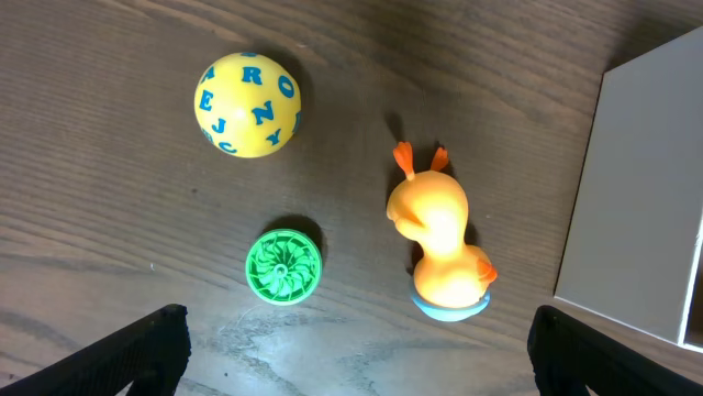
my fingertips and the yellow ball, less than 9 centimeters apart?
no

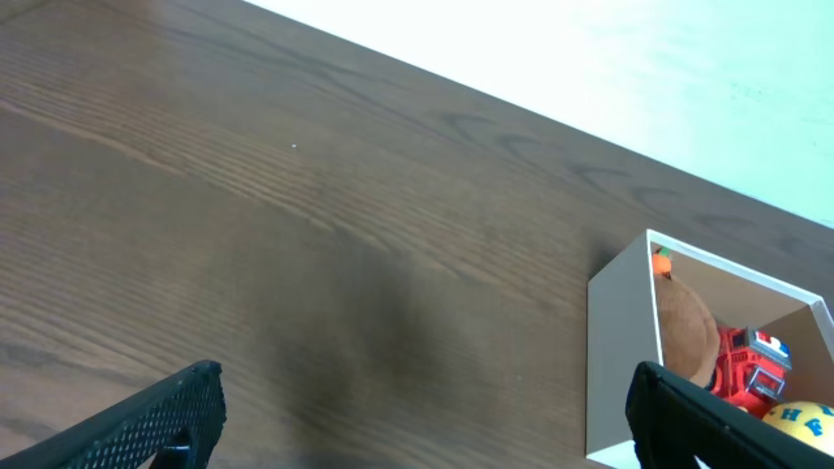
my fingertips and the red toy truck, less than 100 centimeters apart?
yes

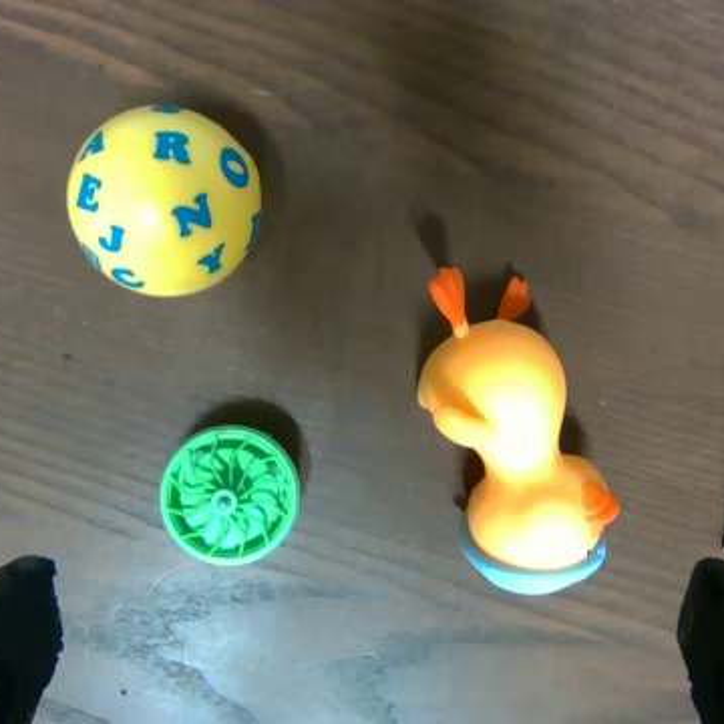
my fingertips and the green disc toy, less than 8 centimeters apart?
no

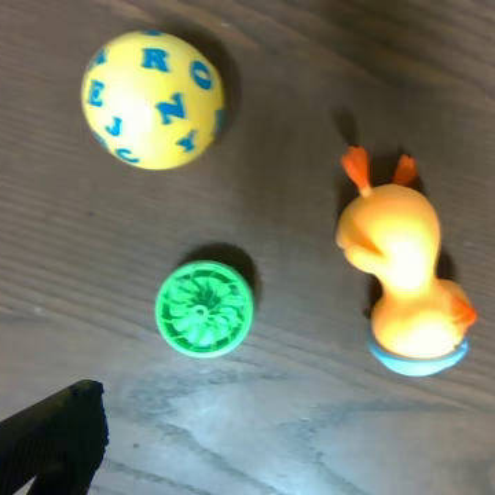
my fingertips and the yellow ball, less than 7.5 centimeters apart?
no

